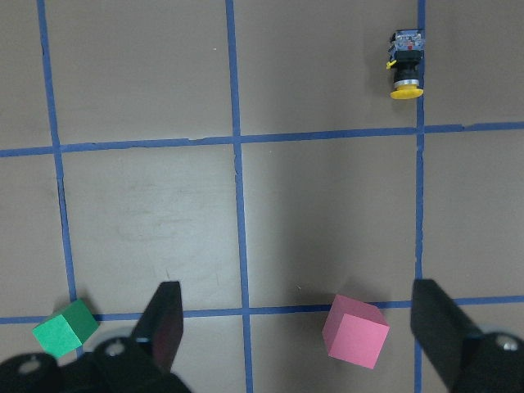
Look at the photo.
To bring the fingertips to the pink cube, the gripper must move 8.9 cm right, 18.6 cm down and 27.8 cm forward.
